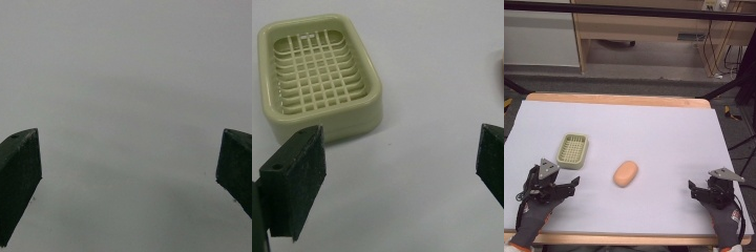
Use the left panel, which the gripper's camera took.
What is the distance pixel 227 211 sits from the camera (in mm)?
121

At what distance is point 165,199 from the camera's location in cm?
12.2

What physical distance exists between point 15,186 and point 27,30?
0.163 meters

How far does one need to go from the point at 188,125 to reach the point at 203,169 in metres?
0.030

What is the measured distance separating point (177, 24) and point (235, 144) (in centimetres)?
15.4

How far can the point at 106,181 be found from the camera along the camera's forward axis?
0.124m

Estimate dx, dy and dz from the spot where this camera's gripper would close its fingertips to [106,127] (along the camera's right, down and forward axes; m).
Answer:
(-0.013, -0.005, 0.030)

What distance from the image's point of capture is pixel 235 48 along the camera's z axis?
0.193 metres

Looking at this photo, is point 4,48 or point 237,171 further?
point 4,48

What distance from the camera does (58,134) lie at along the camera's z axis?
137 millimetres

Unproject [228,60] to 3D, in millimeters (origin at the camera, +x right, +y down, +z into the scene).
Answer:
(80, -52, 185)

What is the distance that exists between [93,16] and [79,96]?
95 millimetres

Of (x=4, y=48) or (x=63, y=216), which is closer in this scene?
(x=63, y=216)

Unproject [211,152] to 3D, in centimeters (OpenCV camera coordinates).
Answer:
(5.0, 1.6, 13.9)

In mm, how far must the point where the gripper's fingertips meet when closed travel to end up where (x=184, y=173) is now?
42

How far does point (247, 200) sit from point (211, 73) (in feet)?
0.376

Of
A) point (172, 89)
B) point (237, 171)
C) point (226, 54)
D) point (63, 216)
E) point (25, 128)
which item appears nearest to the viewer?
point (237, 171)

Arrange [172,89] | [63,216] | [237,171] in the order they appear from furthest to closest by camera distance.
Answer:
[172,89] > [63,216] > [237,171]

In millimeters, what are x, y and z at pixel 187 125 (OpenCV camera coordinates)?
(39, 0, 148)

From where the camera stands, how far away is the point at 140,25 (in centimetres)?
20.2

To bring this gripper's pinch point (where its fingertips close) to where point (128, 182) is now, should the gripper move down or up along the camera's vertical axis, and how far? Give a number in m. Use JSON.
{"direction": "down", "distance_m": 0.024}

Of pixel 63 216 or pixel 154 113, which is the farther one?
pixel 154 113

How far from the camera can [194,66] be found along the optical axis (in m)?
0.178

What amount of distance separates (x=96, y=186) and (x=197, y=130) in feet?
0.234

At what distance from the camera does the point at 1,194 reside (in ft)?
0.203

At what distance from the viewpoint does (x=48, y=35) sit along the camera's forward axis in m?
0.187

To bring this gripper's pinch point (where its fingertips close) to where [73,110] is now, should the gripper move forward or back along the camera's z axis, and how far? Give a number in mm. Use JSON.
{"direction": "forward", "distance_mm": 35}
